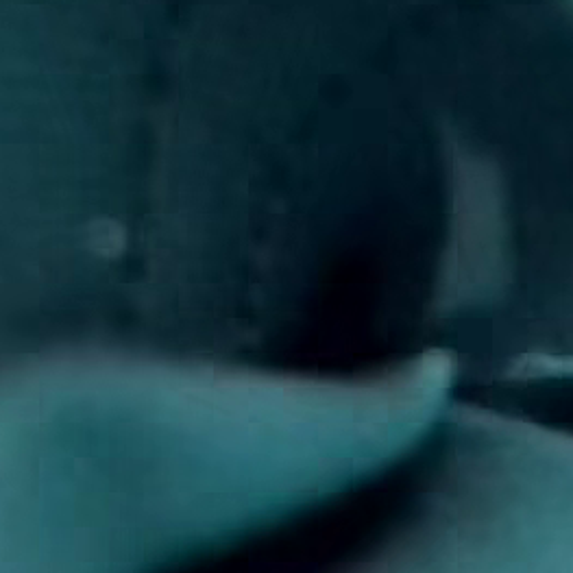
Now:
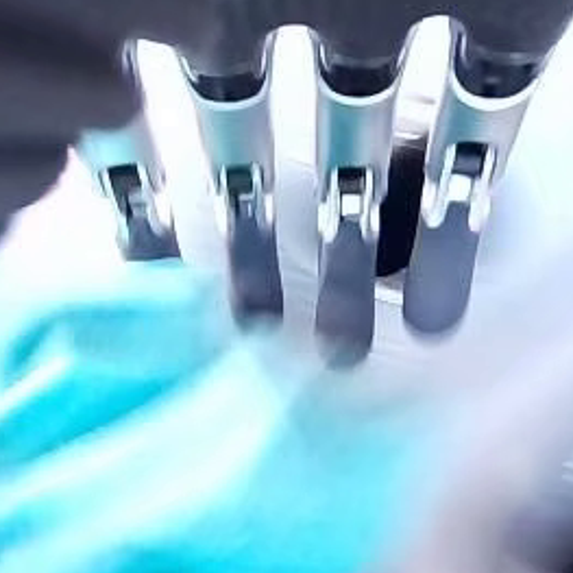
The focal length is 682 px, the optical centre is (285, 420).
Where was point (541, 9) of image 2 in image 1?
moved
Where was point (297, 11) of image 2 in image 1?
moved
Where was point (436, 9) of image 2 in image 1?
moved
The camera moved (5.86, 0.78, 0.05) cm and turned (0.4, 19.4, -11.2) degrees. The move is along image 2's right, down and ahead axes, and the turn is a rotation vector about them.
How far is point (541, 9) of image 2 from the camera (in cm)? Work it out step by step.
Same point in image 1: it moved, so can't triangulate
Depth by eye ≈ 8.5 cm
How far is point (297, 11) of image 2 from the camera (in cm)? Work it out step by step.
Same point in image 1: it moved, so can't triangulate
Depth by eye ≈ 8.4 cm
